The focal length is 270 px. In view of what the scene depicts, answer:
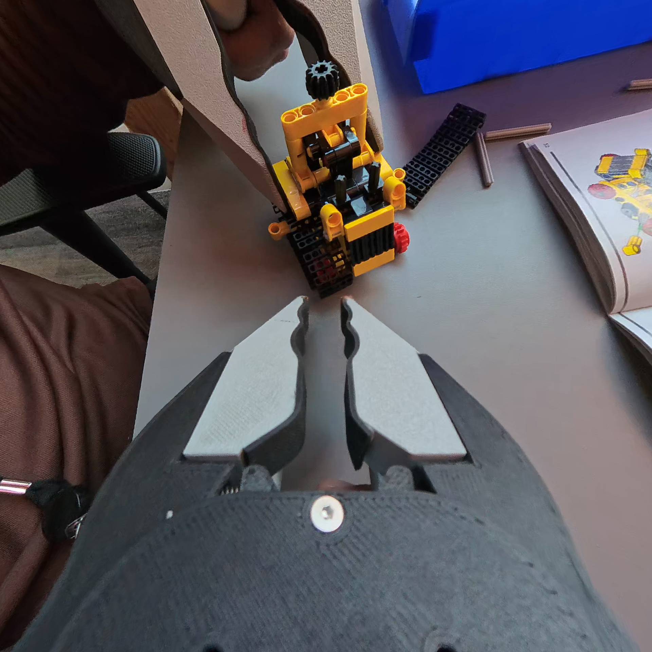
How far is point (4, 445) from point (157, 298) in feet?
0.484

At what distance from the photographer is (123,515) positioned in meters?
0.053

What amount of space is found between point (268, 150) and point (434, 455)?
0.744ft

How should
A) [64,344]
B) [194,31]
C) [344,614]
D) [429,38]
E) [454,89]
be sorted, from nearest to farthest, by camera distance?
[344,614], [194,31], [429,38], [454,89], [64,344]

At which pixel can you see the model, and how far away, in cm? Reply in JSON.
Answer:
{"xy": [338, 197], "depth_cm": 12.3}

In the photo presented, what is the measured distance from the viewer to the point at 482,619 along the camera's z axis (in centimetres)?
3.9

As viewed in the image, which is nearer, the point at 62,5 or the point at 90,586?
the point at 90,586

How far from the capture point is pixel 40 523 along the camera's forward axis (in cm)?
19.4

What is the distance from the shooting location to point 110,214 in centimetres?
117.5

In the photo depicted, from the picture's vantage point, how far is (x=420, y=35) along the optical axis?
0.161 m

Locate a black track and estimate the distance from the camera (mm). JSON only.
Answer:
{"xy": [319, 261], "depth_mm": 148}

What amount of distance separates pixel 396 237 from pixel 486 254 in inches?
2.22

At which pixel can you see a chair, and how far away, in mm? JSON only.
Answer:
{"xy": [70, 183], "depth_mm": 295}

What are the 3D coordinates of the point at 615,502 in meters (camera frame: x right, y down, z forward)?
(0.131, 0.080, 0.124)

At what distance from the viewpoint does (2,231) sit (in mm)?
303

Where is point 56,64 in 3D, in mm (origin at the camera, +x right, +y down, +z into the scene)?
(-197, -191, 200)

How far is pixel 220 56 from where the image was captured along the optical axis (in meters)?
0.118

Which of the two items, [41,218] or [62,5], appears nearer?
[62,5]

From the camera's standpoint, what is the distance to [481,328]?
0.501 feet

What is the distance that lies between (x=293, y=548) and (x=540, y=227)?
20.2 cm
